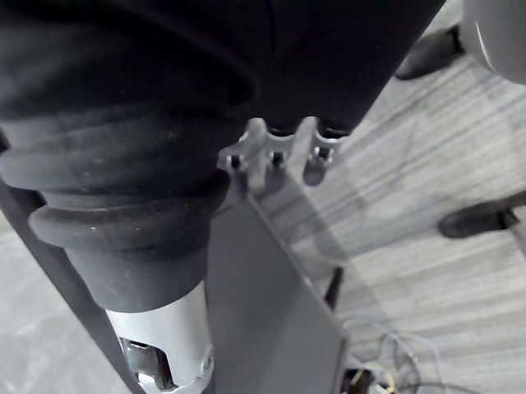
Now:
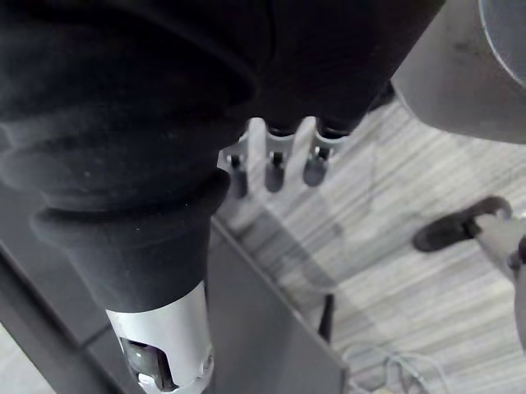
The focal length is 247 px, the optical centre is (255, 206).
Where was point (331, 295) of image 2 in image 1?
[341, 269]
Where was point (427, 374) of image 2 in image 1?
[422, 355]
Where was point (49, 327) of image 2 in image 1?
hidden
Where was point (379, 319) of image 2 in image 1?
[384, 298]
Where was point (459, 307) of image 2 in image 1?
[471, 297]
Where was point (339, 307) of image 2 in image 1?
[348, 280]
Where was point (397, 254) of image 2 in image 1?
[418, 236]
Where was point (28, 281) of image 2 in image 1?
hidden
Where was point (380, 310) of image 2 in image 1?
[388, 289]
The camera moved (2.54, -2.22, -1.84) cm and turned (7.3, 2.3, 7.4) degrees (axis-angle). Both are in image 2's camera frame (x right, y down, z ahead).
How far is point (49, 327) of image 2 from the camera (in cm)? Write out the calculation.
In image 1: hidden, so can't triangulate
Depth by eye ≈ 25.4 cm
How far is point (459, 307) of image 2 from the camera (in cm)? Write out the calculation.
In image 1: (471, 297)
Lens distortion: small
With the camera's turn undone = (471, 297) rotated by (-7.3, -2.3, -7.4) degrees = (476, 301)
Disparity in x = 476 - 459 = 17 px
Pixels from centre = 476 - 255 = 221 px
Depth = (focal length · move right - pixels from centre · move ahead) / disparity = (247 · 2.54 - 221 · (-1.84)) / 17 = (627.38 - (-406.64)) / 17 = 1034.02 / 17 = 60.8 cm
